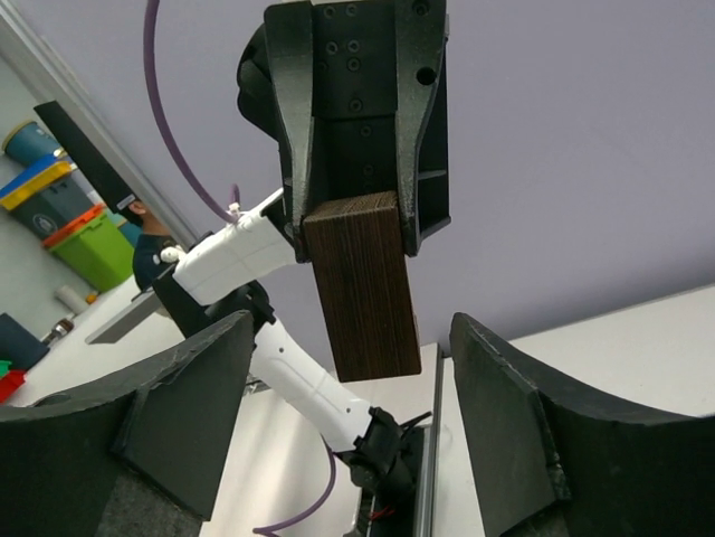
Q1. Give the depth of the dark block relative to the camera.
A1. 14.2 centimeters

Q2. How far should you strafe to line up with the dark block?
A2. right by 0.4 centimeters

